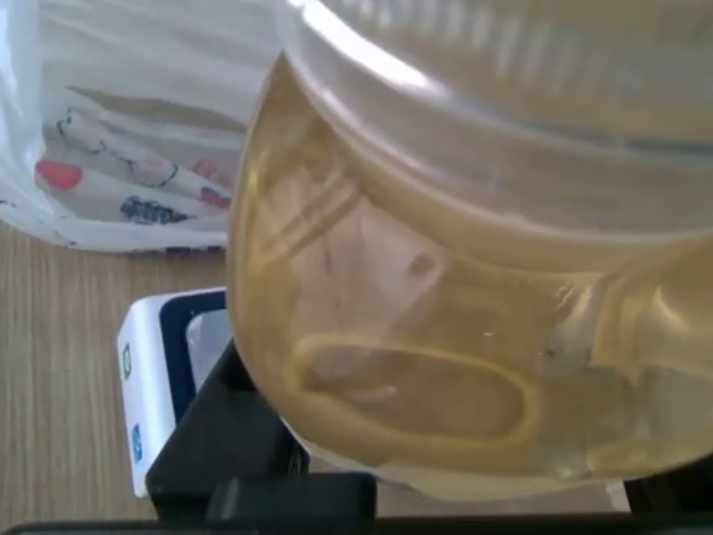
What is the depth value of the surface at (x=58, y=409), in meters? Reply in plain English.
The surface at (x=58, y=409) is at a depth of 0.283 meters.

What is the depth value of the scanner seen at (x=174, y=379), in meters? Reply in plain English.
The scanner seen at (x=174, y=379) is at a depth of 0.263 meters.

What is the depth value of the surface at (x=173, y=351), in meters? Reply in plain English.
The surface at (x=173, y=351) is at a depth of 0.269 meters.

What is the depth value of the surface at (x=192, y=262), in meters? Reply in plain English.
The surface at (x=192, y=262) is at a depth of 0.366 meters.

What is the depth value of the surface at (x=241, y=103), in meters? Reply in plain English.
The surface at (x=241, y=103) is at a depth of 0.449 meters.

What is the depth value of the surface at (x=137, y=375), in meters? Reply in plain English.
The surface at (x=137, y=375) is at a depth of 0.271 meters.

